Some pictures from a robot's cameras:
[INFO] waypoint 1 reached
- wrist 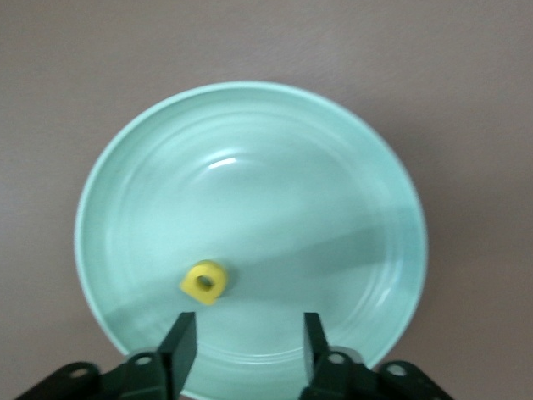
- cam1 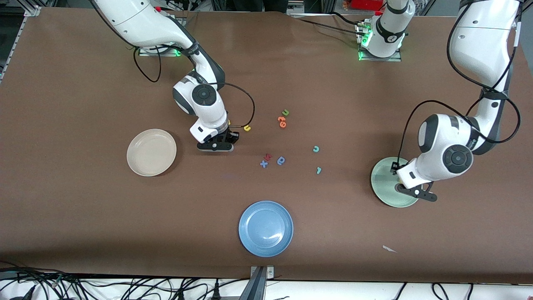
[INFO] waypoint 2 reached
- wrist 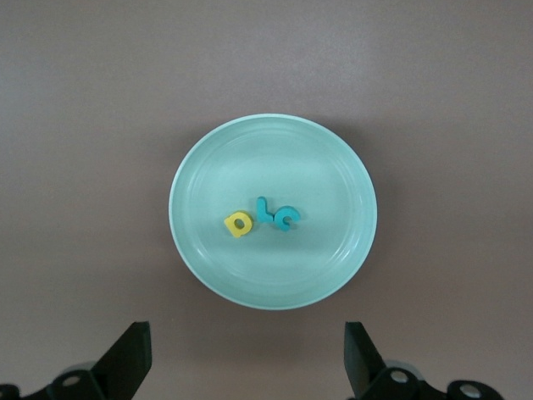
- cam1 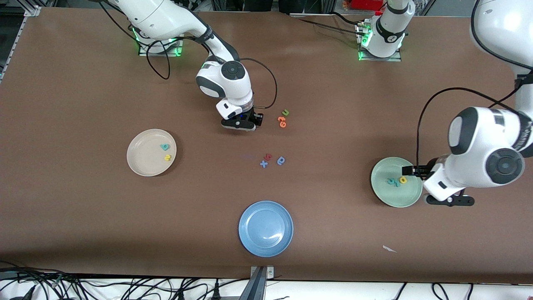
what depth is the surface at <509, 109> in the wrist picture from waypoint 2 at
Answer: 295 millimetres
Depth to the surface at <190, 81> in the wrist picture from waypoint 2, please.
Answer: 306 millimetres
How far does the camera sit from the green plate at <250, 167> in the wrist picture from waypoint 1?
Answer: 194 millimetres
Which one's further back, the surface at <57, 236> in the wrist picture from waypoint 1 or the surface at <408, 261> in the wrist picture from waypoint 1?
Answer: The surface at <57, 236> in the wrist picture from waypoint 1
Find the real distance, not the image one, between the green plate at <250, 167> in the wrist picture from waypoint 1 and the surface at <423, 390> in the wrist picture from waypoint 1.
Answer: 137 millimetres
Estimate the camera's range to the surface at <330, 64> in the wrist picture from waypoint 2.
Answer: 294 millimetres
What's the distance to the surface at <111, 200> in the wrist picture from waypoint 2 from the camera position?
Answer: 345 millimetres
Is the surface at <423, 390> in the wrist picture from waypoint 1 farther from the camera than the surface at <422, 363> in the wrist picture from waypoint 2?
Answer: Nope
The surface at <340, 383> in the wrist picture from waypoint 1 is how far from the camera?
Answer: 98 millimetres
